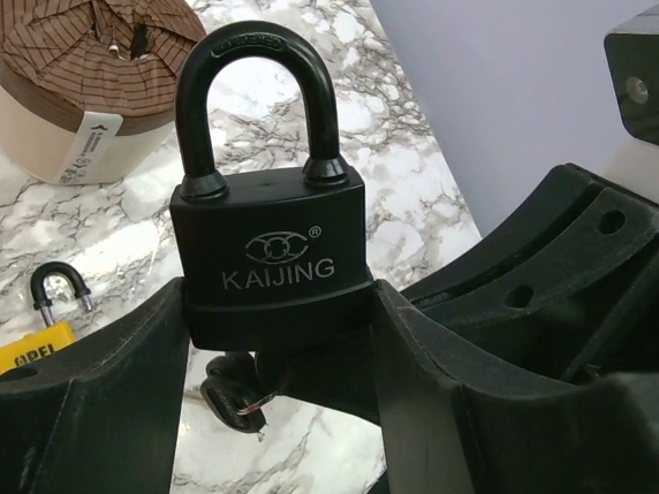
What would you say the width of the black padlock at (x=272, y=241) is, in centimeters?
5.0 cm
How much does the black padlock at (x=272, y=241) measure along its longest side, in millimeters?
87 mm
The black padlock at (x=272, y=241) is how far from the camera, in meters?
0.118 m
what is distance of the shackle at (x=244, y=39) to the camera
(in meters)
0.103 m
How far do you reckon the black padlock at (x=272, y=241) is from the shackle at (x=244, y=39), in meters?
0.049 m
